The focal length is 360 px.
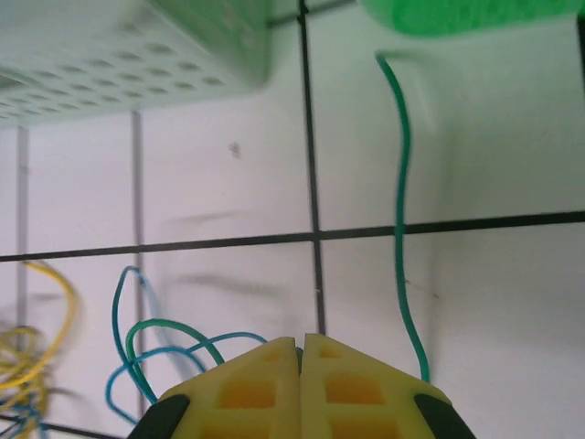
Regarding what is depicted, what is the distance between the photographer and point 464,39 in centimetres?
13.4

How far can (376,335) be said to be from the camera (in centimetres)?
14.1

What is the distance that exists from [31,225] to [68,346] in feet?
0.265

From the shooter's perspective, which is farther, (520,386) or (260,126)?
(260,126)

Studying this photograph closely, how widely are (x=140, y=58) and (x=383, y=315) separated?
131 mm

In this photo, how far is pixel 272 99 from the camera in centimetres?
16.5

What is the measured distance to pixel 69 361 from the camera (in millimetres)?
206

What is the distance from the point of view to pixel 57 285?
21.4 centimetres

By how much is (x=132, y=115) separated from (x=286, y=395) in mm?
183

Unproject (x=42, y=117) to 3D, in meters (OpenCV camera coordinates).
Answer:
(-0.144, -0.061, 0.206)

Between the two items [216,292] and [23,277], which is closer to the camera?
[216,292]

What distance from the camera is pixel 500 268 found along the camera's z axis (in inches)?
4.97

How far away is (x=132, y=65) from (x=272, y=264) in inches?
3.79

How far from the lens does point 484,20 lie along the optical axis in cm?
11.7

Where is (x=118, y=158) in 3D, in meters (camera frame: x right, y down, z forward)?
(-0.097, -0.036, 0.201)

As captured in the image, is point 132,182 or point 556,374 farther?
point 132,182

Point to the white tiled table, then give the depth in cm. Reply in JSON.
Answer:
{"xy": [220, 183], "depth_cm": 17.3}

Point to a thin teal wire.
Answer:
(402,183)

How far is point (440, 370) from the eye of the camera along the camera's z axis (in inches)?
5.18

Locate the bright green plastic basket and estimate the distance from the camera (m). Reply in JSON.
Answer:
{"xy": [457, 14], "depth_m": 0.110}
